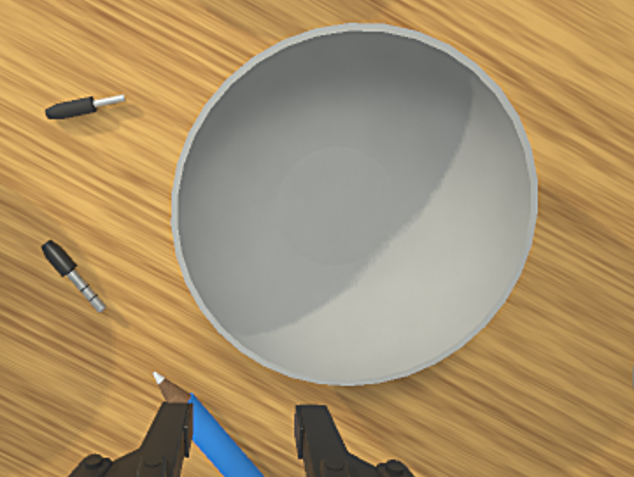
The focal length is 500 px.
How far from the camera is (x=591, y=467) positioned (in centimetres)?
32.7

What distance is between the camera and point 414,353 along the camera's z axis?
0.257 m

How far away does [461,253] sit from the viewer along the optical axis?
0.900ft

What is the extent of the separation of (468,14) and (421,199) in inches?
3.72

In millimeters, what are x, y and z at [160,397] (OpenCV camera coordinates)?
(-98, 100, 296)

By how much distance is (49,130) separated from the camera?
266 mm

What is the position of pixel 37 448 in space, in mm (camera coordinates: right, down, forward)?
(-181, 137, 294)

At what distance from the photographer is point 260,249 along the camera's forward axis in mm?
280

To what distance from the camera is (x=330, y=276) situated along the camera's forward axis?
11.37 inches

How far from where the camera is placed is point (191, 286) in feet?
0.761

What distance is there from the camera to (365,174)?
0.283 metres
